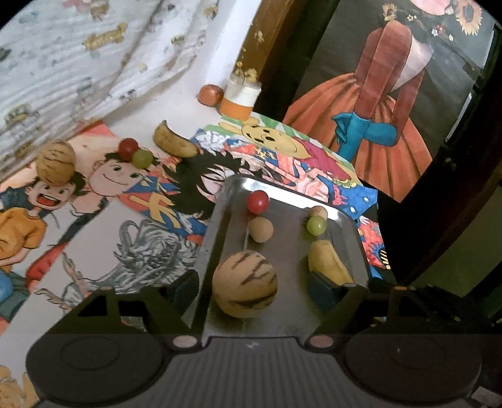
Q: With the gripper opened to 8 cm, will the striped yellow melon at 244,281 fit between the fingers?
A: Yes.
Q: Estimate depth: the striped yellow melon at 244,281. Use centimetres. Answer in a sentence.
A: Relative to the camera, the striped yellow melon at 244,281 sits at a depth of 15.4 cm.
